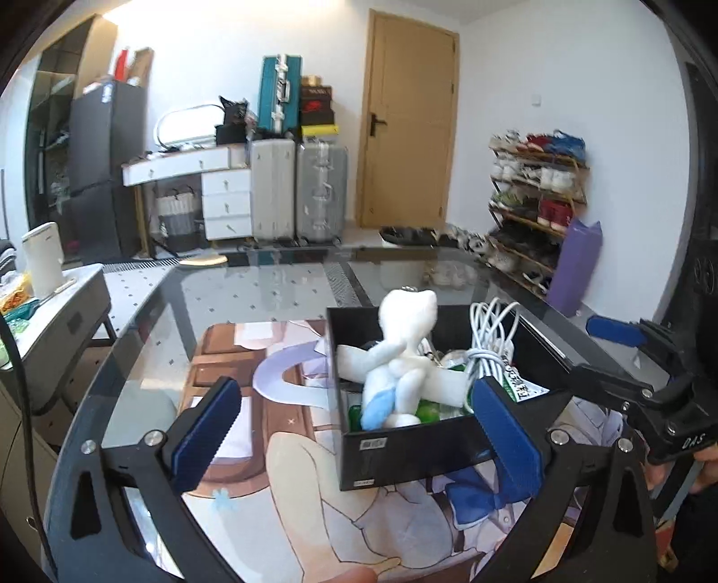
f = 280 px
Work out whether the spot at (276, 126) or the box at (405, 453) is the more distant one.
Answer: the spot at (276, 126)
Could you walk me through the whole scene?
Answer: A black box holding a white plush toy, a bundle of white cable and some other items sits on a glass table with a cartoon-style printed mat. Black gripper jaws with blue pads reach in from the edges of the view. Behind the table are suitcases, a white desk with drawers, a closed wooden door and a rack full of shoes.
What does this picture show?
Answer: It shows a gripper's view of a black box of assorted items on a glass table in a lived-in room.
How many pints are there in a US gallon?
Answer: There are 8 pints in a US gallon.
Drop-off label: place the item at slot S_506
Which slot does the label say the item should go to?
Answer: Slot S_506.
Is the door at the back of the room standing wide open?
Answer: No, the door is closed.
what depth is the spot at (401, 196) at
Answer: 95.9 inches
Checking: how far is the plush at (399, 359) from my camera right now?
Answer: 5.8 inches
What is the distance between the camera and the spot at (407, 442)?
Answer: 5.1 inches
